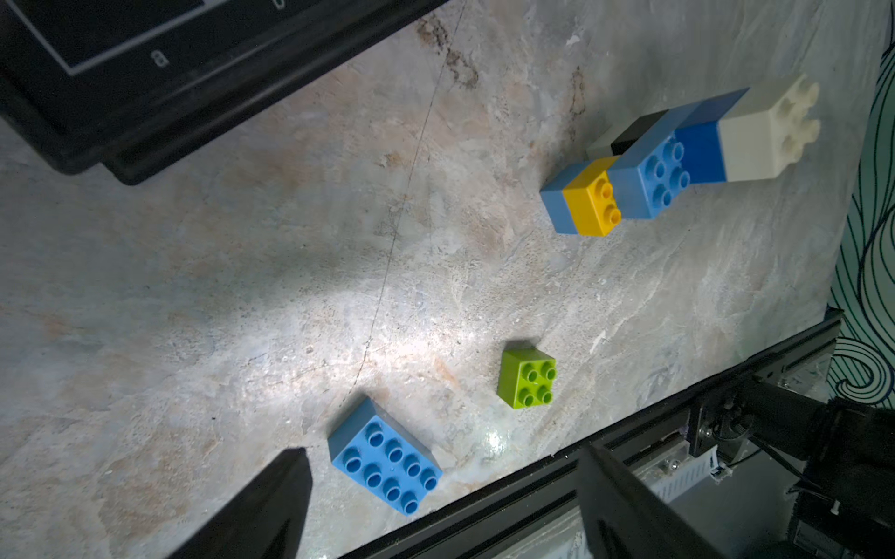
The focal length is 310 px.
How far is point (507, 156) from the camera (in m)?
0.192
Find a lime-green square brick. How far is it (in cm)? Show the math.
Location: (526, 365)
Endpoints: (500, 375), (552, 382)
Size in pixels = sqrt((552 - 500)^2 + (382 - 375)^2) = 52 px
Real size: about 3.6 cm
Distance = focal length * real size / size in pixels = 310 * 3.6 / 52 = 21.5 cm
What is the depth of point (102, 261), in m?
0.123
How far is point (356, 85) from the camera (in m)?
0.150
